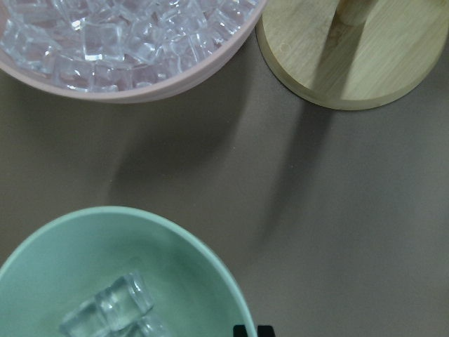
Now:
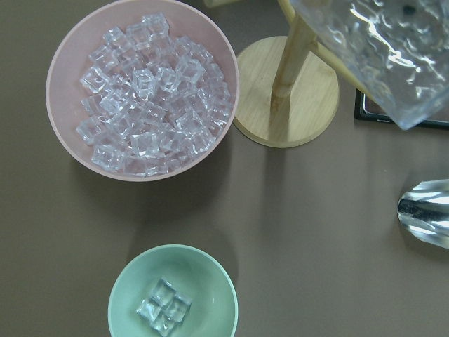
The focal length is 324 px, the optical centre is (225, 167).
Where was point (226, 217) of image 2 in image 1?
[215, 194]
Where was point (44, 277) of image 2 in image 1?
out of view
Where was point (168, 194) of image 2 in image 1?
[136, 139]
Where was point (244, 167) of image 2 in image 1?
[261, 124]
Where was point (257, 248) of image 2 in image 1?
[250, 253]
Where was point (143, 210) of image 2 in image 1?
[95, 154]
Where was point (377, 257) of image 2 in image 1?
[438, 315]
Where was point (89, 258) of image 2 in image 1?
[4, 204]
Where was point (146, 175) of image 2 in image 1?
[87, 91]
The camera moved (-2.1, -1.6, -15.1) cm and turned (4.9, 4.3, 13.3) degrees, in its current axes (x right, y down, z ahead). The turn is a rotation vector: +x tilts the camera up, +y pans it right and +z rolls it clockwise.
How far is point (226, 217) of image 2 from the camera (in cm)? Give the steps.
Match in image 1: (215, 194)
Lens distortion: small
Without the rotation = (215, 194) rotated by (-4.9, -4.3, -13.3) degrees = (200, 227)
Parallax in x = 200 − 226 = -26 px
Pixels from centre = 200 − 225 = -25 px
Depth = (focal length × move right − pixels from centre × move ahead) ÷ parallax = (324 × (-2.1) − (-25) × (-15.1)) ÷ (-26) = (-680.4 − 377.5) ÷ (-26) = -1057.9 ÷ (-26) = 40.7 cm
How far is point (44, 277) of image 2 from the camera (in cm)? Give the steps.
Match in image 1: out of view, so can't triangulate
Depth ≈ 39.8 cm
